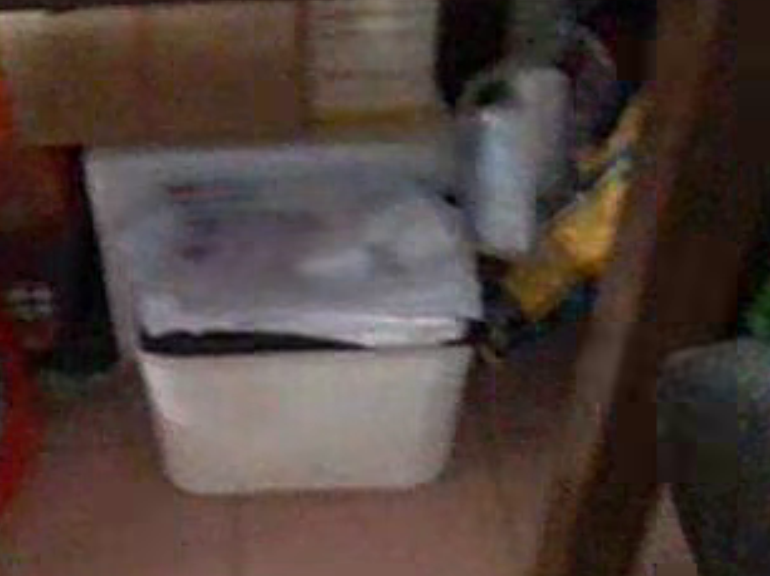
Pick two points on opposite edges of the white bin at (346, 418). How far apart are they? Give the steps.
Physical span ≈ 29.3 cm
Opposite edges: (155, 422), (457, 417)
Apparent span = √((457 - 155)² + (422 - 417)²) = 302 px
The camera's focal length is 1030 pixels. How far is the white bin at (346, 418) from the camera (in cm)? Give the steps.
Depth = focal length × physical span / apparent span = 1030 × 29.3 / 302 = 99.9 cm
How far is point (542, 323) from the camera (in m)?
1.116
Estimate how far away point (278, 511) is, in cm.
105.0
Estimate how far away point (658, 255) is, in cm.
61.6
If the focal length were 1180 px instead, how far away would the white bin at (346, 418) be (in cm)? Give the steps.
Depth = focal length × physical span / apparent span = 1180 × 29.3 / 302 = 114.5 cm
